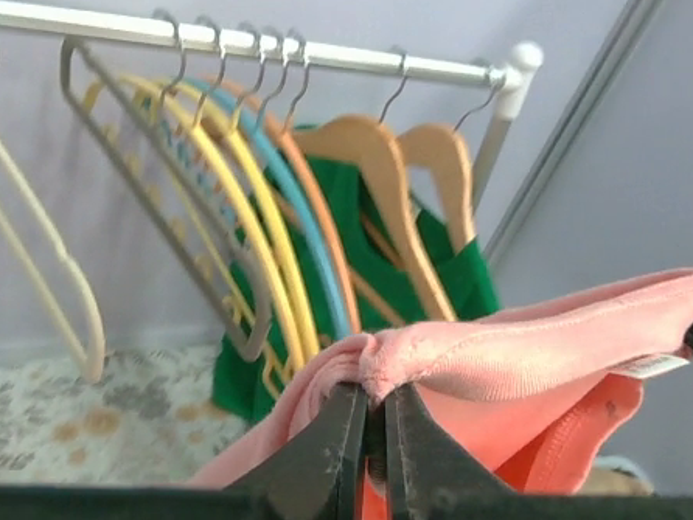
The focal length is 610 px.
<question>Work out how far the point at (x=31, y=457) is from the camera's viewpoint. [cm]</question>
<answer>Approximately 71 cm.</answer>
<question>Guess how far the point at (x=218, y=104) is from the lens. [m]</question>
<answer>Approximately 0.50 m.</answer>
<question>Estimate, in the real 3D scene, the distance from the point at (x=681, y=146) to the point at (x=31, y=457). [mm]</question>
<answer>Approximately 910 mm.</answer>
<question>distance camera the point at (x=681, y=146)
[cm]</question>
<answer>Approximately 79 cm.</answer>
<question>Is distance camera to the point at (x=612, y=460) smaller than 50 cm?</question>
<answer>No.</answer>
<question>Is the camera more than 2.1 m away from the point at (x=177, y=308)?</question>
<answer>No.</answer>
